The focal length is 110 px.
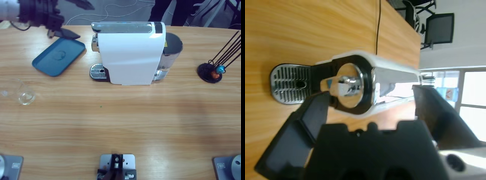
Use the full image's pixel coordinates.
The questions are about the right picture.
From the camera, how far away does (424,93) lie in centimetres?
9.5

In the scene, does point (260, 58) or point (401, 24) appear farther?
point (401, 24)

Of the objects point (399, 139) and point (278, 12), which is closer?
point (399, 139)

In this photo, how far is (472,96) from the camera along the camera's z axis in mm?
1979

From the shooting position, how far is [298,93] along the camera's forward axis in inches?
9.58

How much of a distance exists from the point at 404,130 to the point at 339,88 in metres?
0.117

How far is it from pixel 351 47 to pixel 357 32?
0.060m

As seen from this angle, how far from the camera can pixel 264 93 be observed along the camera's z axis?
21.8 centimetres

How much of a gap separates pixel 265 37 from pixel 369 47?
0.318 metres

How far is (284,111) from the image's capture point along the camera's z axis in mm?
249

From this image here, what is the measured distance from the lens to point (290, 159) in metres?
0.067

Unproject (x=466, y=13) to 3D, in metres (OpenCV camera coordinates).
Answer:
(1.668, -1.414, 1.795)

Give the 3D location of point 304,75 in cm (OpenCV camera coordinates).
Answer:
(-14.1, -5.0, 24.8)

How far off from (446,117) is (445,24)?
2191 millimetres

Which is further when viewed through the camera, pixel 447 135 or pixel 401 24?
pixel 401 24

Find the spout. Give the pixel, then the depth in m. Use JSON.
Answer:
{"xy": [348, 86], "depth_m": 0.148}

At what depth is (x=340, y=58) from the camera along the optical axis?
0.187 m

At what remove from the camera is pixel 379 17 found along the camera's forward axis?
454mm
